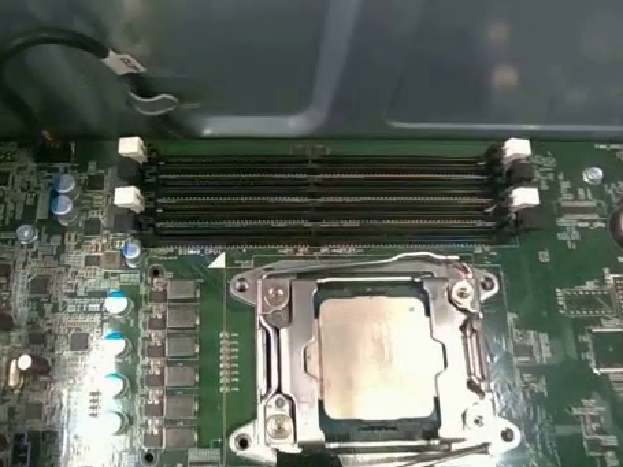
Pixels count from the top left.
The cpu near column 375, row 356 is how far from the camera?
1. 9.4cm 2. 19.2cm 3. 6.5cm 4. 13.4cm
2
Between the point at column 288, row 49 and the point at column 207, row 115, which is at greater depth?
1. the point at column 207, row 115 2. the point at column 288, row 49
1
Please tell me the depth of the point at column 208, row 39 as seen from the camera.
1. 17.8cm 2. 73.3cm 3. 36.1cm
1
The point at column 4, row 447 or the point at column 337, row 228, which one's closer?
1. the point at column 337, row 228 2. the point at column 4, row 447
2
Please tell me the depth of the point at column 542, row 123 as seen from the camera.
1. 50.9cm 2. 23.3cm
2
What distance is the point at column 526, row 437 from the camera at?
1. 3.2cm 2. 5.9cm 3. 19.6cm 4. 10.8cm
3
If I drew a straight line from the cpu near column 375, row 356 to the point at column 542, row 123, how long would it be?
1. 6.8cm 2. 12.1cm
2
